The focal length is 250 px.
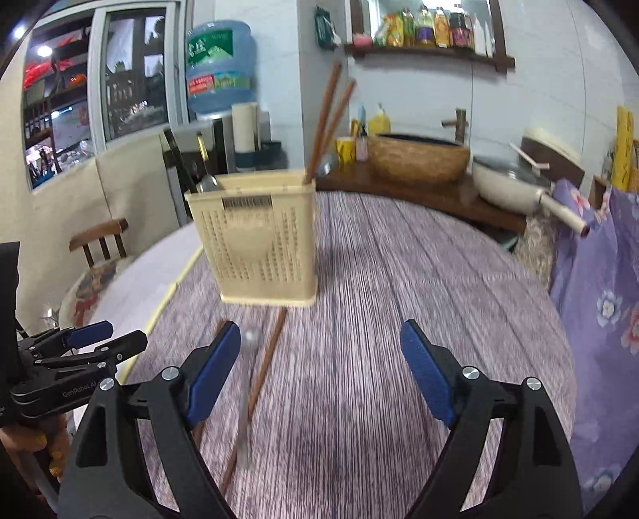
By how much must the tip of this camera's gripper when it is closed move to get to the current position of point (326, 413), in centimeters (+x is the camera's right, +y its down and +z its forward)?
(0.4, 10.4, 6.0)

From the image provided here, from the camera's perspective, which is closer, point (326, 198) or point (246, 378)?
point (246, 378)

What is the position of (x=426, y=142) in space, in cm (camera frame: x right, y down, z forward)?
(43.9, -47.8, 87.2)

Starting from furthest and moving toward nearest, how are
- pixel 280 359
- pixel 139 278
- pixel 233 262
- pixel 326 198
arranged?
pixel 326 198 → pixel 139 278 → pixel 233 262 → pixel 280 359

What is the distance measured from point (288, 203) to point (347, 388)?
18.7 centimetres

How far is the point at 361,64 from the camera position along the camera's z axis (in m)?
0.883

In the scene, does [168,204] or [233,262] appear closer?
[233,262]

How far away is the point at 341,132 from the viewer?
3.371ft

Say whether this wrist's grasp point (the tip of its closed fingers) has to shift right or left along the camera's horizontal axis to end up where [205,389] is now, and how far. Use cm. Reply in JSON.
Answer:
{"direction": "left", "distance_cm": 4.2}

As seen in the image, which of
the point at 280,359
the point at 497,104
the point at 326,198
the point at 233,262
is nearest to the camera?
the point at 280,359

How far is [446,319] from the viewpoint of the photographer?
0.896 ft

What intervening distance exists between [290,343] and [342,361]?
0.061 metres

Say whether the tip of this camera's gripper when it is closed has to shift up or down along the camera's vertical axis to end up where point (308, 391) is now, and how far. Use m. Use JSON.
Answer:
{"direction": "down", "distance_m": 0.091}

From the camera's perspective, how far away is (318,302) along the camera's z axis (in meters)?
0.313

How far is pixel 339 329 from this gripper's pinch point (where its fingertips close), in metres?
0.154

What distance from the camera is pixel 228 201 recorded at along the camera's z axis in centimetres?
23.0

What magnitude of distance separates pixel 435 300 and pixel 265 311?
0.225 meters

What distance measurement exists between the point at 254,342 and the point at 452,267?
0.319 metres

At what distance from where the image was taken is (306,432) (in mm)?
174

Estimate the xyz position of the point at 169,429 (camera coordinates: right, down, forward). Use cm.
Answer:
(-4.1, 4.7, 4.5)

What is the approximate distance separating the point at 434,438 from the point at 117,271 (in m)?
0.828

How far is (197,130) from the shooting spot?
679mm

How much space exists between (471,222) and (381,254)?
43.1cm

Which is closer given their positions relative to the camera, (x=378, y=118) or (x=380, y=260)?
(x=380, y=260)

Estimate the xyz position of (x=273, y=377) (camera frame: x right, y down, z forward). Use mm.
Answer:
(-47, 120, 222)

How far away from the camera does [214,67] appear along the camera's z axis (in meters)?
0.597

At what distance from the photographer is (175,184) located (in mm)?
895
